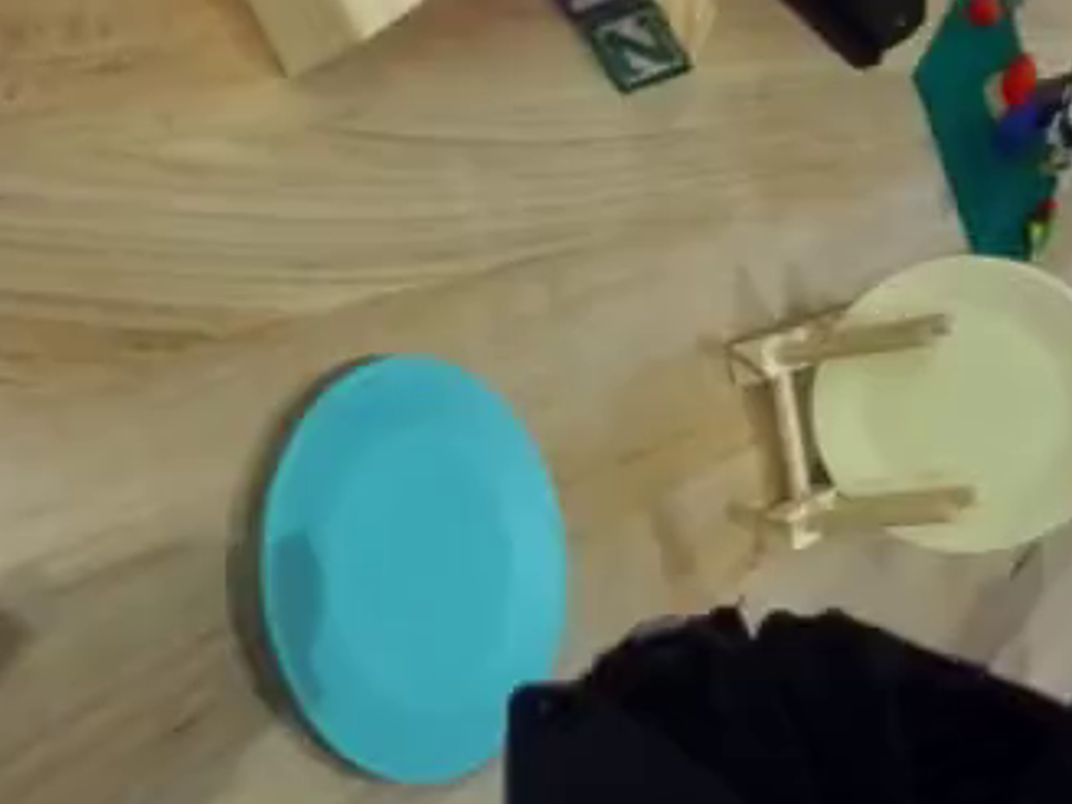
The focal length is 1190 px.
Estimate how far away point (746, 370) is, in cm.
45.7
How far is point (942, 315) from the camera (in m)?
0.438
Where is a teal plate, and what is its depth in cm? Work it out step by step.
Position in the image: (410, 567)
Edge pixels: (398, 354), (398, 782)
Size in pixels = 782 − 354 = 428 px
Physical size ≈ 11.3 cm
Distance from the camera = focal length × physical size ÷ size in pixels = 1190 × 11.3 ÷ 428 = 31.4 cm
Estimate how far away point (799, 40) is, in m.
0.515
